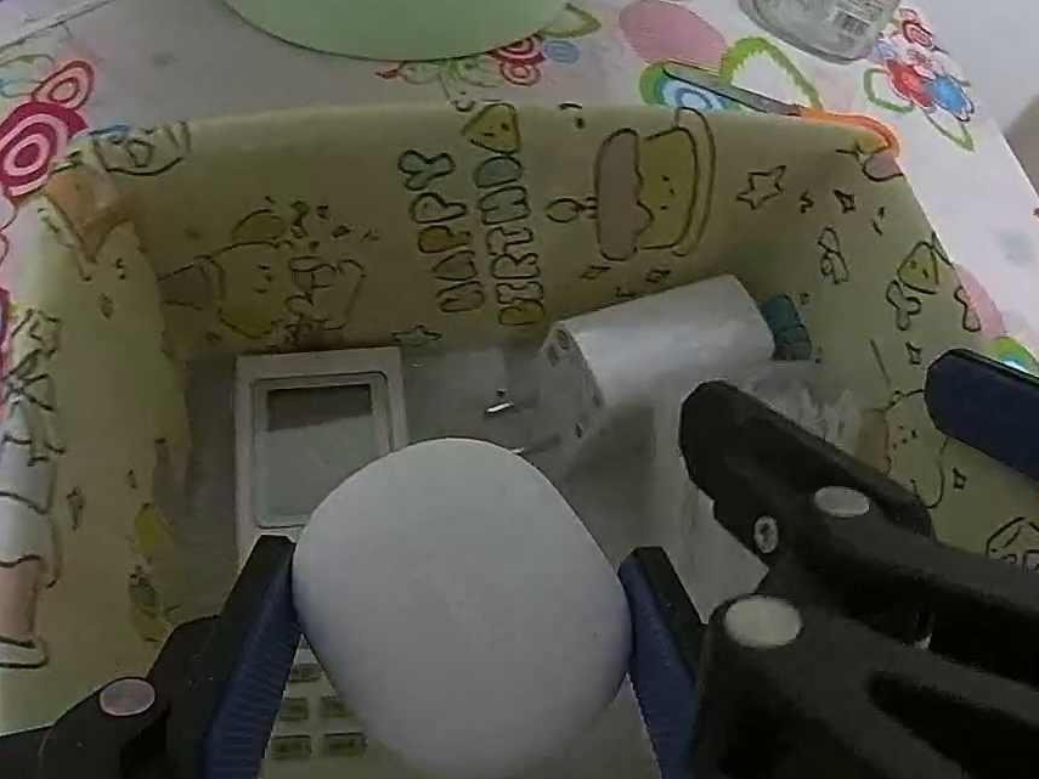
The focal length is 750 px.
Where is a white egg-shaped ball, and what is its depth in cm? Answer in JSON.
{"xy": [456, 597], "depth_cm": 10.6}
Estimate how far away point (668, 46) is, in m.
0.322
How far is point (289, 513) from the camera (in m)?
0.173
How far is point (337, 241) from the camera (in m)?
0.164
